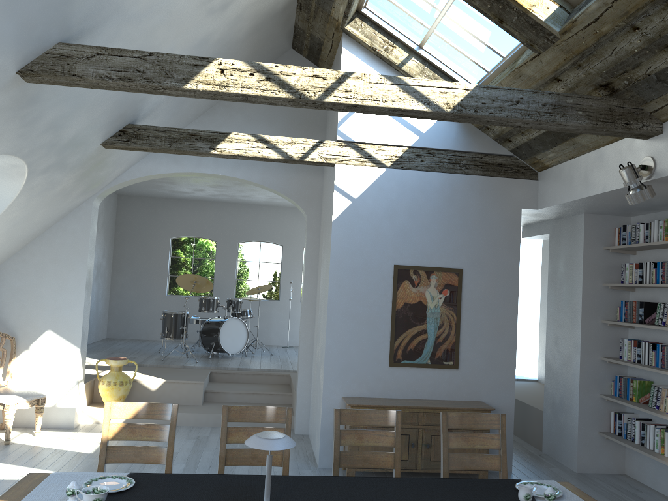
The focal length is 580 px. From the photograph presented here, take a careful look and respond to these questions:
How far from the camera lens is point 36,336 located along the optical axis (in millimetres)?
6745

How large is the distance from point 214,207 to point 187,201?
22.1 inches

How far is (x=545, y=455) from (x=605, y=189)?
339cm

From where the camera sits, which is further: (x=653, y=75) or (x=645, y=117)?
(x=645, y=117)

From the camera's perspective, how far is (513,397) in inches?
240

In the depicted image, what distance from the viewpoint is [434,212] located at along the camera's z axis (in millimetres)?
6088

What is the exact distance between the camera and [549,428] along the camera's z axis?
674cm

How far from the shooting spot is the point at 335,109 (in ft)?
13.7

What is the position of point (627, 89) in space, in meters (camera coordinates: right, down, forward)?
(2.14, -1.17, 4.22)

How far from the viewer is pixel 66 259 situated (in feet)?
22.4

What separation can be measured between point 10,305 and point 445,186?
203 inches

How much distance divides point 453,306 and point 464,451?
1440mm

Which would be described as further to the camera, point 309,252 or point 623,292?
point 309,252

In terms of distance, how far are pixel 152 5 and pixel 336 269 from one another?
116 inches

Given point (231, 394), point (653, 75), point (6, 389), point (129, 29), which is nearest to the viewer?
point (653, 75)

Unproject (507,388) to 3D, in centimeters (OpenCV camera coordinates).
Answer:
(183, 145, 608)

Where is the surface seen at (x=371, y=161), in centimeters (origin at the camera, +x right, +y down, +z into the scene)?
(39, -93, 605)

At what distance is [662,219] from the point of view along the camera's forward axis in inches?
230

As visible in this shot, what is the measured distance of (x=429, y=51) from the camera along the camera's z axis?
19.7 ft

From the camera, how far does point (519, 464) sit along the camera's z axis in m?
6.30

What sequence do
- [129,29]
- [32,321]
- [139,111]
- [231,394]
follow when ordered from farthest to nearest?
1. [231,394]
2. [32,321]
3. [139,111]
4. [129,29]

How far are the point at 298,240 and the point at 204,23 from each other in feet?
24.7

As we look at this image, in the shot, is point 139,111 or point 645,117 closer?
point 645,117
